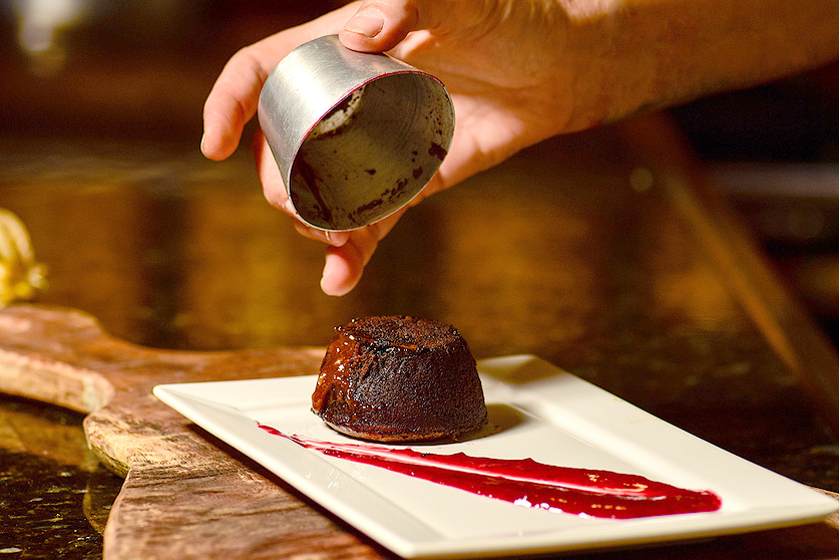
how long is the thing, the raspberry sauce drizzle That's around 16.9 centimeters.
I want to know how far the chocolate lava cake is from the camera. Depth: 57.9 centimeters.
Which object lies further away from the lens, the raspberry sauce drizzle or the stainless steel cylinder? The stainless steel cylinder lies farther out.
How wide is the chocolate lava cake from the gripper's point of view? Around 6.8 centimeters, I'd say.
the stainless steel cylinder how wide Probably around 7.9 centimeters.
